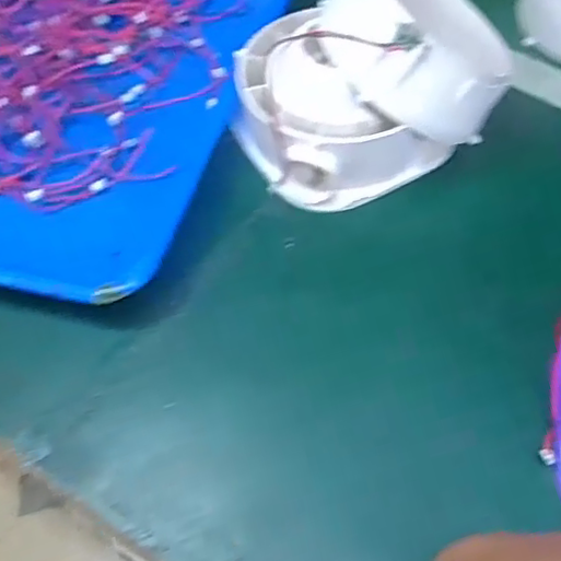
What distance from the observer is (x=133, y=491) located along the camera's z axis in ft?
1.119

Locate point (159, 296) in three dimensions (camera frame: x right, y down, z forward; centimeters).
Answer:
(-6.6, 1.1, 39.3)

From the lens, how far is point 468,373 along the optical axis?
0.369 meters

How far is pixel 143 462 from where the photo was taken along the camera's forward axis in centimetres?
35.0

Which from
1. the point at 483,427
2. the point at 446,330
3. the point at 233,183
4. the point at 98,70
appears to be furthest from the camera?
the point at 98,70

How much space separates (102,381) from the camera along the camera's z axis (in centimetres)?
37.3

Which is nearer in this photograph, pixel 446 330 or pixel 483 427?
pixel 483 427

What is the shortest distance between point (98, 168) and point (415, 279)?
0.216 meters

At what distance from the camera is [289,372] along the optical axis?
38.3 cm

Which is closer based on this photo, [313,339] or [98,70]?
[313,339]

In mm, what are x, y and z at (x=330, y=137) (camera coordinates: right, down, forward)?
(34, -86, 391)

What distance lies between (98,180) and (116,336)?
0.113m

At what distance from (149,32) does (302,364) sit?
0.286 m

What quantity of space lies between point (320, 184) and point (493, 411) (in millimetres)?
181

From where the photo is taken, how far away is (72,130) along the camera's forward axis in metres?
0.466

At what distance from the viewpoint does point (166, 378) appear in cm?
37.2

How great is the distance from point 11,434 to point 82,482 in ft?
0.149

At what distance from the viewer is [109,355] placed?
0.379 metres

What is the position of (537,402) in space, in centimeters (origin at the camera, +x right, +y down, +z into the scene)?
(14.9, 7.2, 34.1)

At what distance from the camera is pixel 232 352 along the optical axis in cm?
38.3

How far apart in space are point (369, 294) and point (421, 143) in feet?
0.357

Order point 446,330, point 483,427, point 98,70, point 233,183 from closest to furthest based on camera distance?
point 483,427, point 446,330, point 233,183, point 98,70

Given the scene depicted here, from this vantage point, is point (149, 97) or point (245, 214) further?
point (149, 97)
